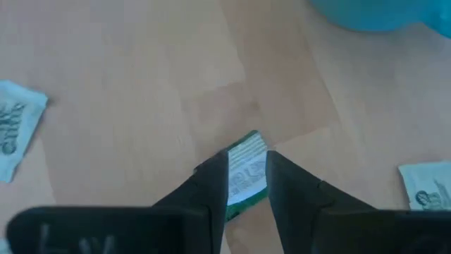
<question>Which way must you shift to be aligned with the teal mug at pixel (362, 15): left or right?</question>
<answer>From the hand's current position, the teal mug at pixel (362, 15) is to the right.</answer>
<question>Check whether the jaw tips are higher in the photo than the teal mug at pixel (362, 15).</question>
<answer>No.</answer>
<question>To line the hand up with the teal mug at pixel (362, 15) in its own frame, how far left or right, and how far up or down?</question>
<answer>The sideways and vertical offset from the gripper's axis to the teal mug at pixel (362, 15) is 74 mm to the right and 71 mm up.</answer>
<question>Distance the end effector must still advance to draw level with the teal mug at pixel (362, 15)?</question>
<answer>Along the gripper's pointing direction, the teal mug at pixel (362, 15) lies ahead of the fingertips by 60 mm.</answer>
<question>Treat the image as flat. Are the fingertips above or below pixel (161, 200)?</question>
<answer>In the image, the fingertips are above pixel (161, 200).</answer>
